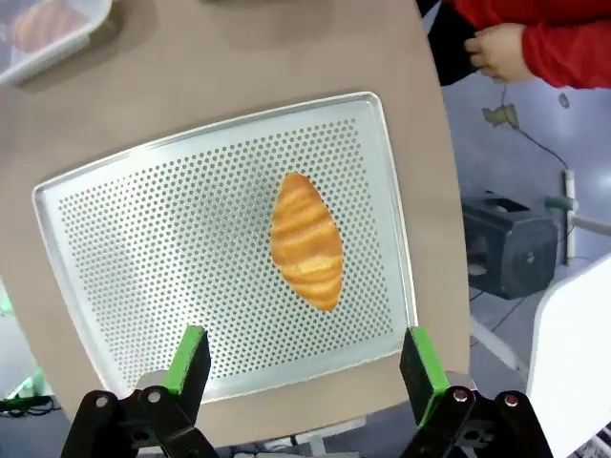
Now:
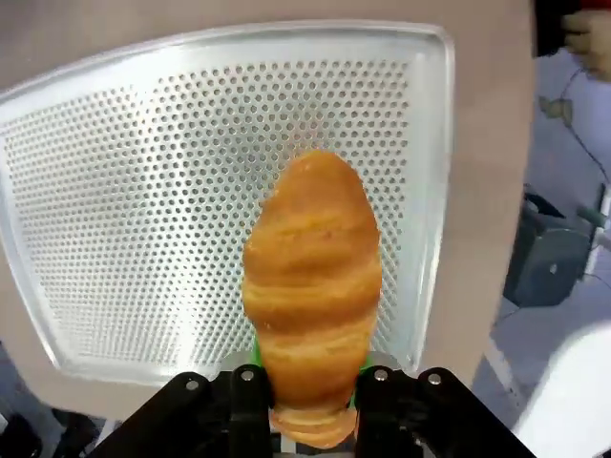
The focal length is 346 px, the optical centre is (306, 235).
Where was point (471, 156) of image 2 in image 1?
[412, 169]
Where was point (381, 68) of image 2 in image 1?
[338, 125]
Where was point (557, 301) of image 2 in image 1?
[543, 285]
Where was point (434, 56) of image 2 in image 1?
[371, 108]
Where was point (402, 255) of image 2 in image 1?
[381, 249]
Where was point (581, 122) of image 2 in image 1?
[527, 121]
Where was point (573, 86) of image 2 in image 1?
[511, 91]
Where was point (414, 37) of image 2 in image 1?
[355, 99]
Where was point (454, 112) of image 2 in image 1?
[393, 142]
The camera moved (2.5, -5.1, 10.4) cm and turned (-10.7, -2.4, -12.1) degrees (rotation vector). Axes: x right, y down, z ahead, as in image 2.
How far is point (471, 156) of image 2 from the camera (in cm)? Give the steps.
In image 1: (412, 169)
Lens distortion: too large to triangulate
Depth ≈ 24.3 cm
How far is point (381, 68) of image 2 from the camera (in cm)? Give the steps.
In image 1: (338, 125)
Lens distortion: too large to triangulate
Depth ≈ 21.4 cm
